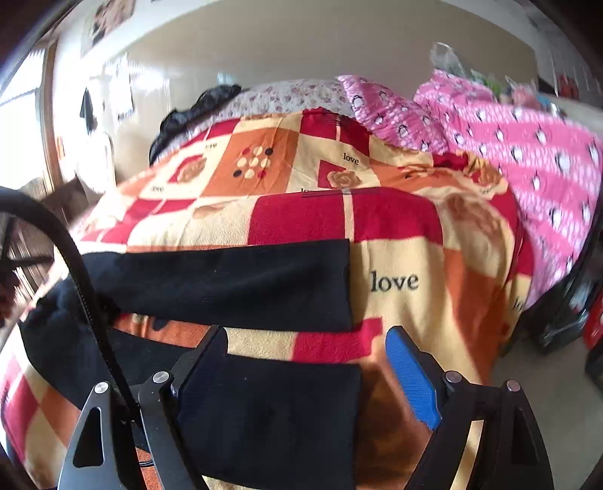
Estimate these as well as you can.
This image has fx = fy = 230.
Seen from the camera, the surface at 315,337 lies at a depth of 8 in.
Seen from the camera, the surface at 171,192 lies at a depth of 25 in.
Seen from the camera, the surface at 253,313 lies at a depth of 9 in.
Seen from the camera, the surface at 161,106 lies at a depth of 40 in.
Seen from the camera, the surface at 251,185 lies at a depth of 25 in.
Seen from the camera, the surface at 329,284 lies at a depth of 9 in.
